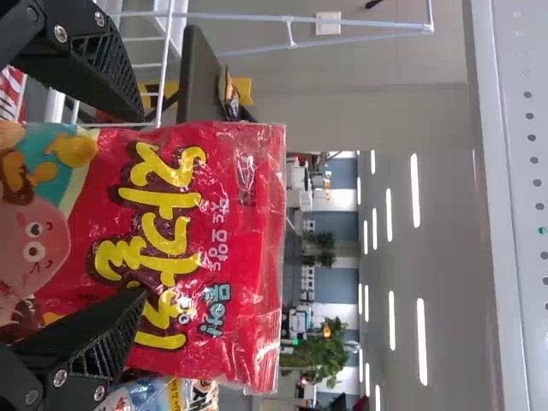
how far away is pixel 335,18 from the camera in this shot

approx. 158.6 centimeters

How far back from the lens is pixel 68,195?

approx. 18.1 centimeters

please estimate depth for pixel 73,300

approx. 17.8 centimeters

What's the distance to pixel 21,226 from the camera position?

approx. 17.6 centimeters

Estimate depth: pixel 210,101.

approx. 119.5 centimeters

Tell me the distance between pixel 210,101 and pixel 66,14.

approx. 114.8 centimeters

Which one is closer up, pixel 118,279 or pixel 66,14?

pixel 66,14

